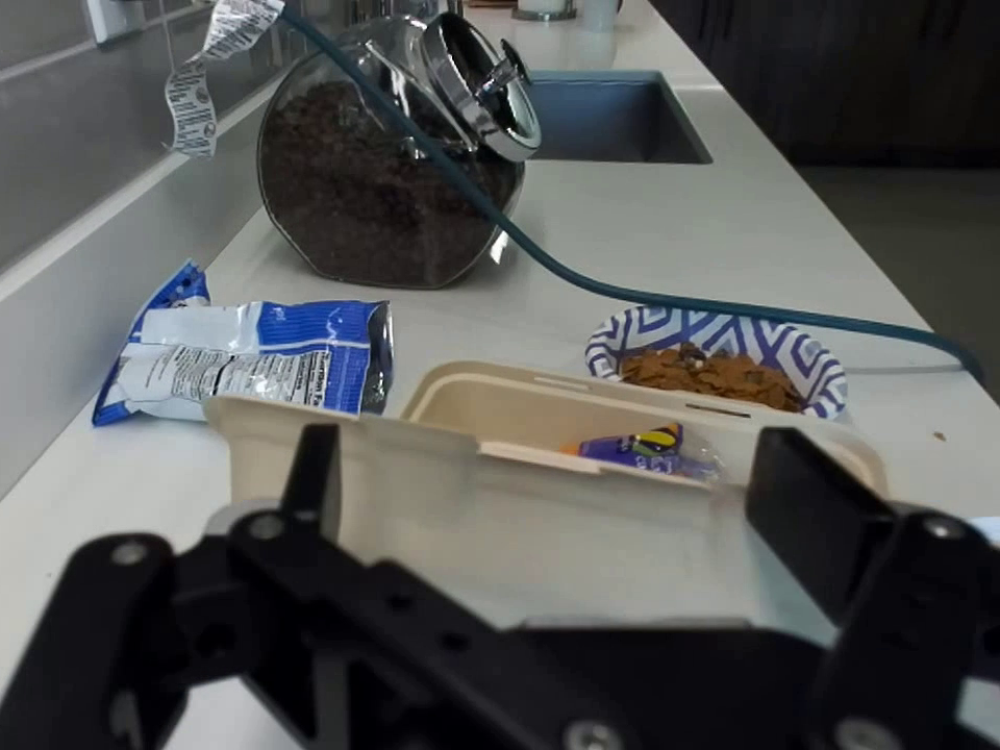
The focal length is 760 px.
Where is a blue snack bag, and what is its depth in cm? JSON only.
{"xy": [283, 352], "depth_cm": 47.2}
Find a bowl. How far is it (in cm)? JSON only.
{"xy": [645, 329], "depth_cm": 53.4}
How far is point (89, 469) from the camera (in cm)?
44.7
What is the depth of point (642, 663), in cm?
9.0
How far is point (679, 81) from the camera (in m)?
1.274
